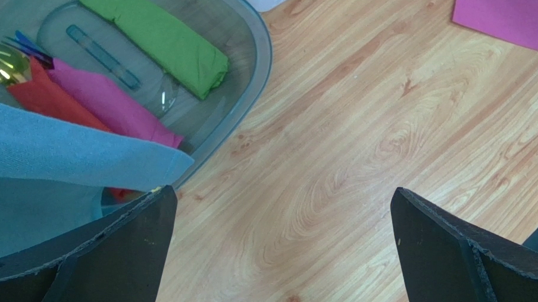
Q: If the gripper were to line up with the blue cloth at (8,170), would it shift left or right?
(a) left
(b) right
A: a
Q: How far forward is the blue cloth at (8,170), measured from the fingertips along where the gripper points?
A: 0.008 m
